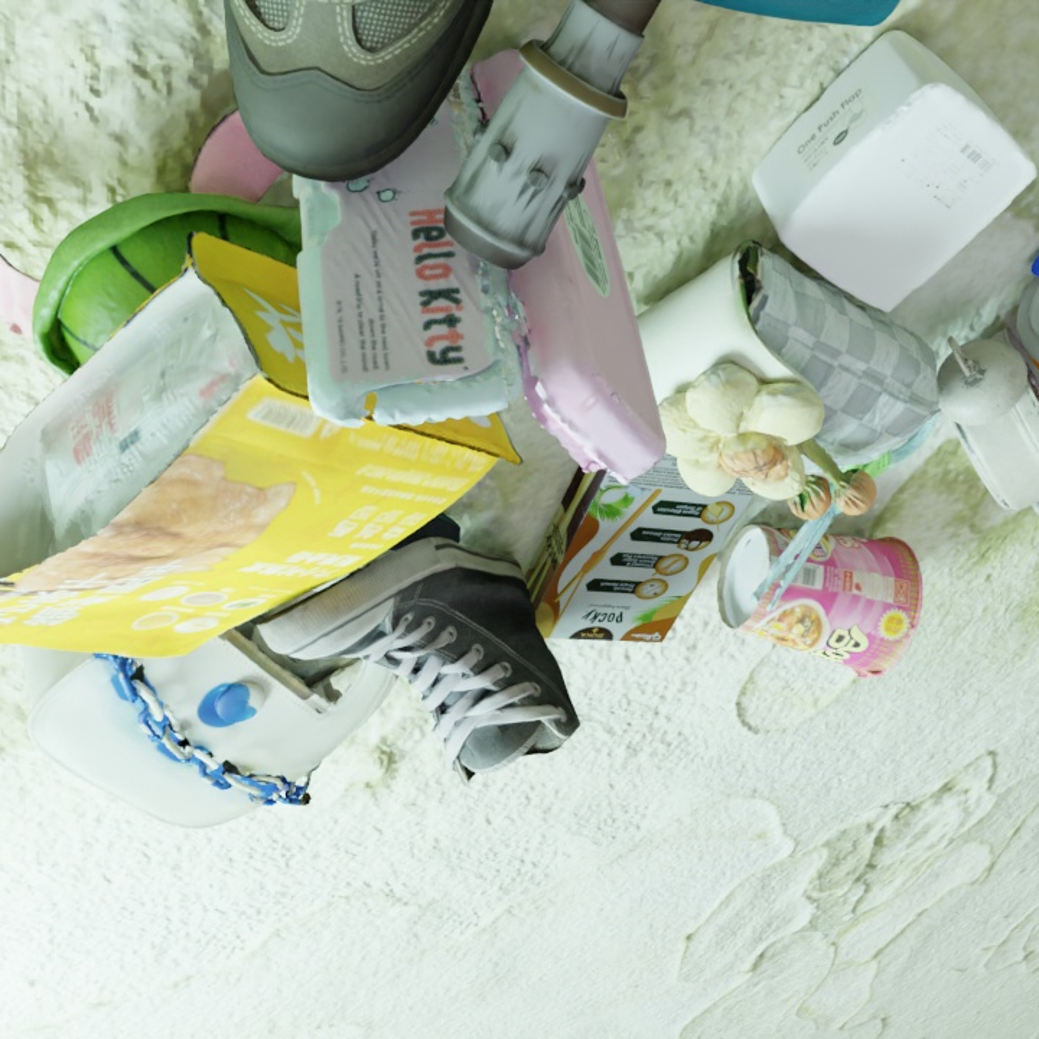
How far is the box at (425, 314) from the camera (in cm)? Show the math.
Opposite edges: (295, 181), (662, 453)
Physical size ≈ 18.0 cm
Size in the image = sqrt((662 - 295)^2 + (453 - 181)^2) = 457 px
Focal length ≈ 1320 px
Distance = focal length * physical size / size in the image = 1320 * 18.0 / 457 = 52.0 cm
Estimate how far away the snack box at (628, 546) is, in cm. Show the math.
Opposite edges: (542, 632), (755, 500)
Physical size ≈ 15.5 cm
Size in the image = sqrt((755 - 542)^2 + (632 - 500)^2) = 251 px
Distance = focal length * physical size / size in the image = 1320 * 15.5 / 251 = 81.5 cm
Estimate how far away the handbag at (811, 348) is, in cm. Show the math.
Opposite edges: (647, 309), (933, 414)
Physical size ≈ 16.0 cm
Size in the image = sqrt((933 - 647)^2 + (414 - 309)^2) = 305 px
Distance = focal length * physical size / size in the image = 1320 * 16.0 / 305 = 69.2 cm
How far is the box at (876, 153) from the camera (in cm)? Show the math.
Opposite edges: (971, 89), (801, 260)
Physical size ≈ 12.0 cm
Size in the image = sqrt((971 - 801)^2 + (260 - 89)^2) = 241 px
Distance = focal length * physical size / size in the image = 1320 * 12.0 / 241 = 65.7 cm
